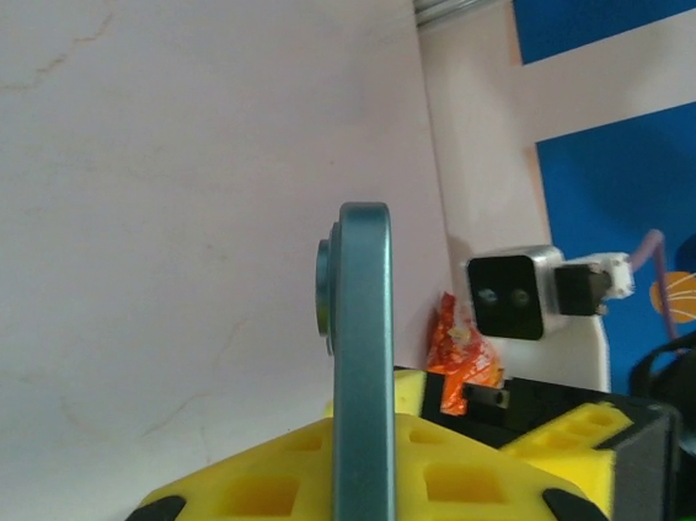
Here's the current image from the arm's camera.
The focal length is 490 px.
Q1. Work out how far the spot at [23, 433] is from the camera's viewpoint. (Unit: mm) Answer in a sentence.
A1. That's 190 millimeters.

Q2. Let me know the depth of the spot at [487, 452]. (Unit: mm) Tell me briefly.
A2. 73 millimeters.

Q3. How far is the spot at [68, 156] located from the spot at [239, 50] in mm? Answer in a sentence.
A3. That's roughly 164 millimeters.

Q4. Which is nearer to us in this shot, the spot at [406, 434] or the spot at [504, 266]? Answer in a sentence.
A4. I'd say the spot at [406, 434].

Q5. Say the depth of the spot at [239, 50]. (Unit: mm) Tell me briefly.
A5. 342 millimeters from the camera.

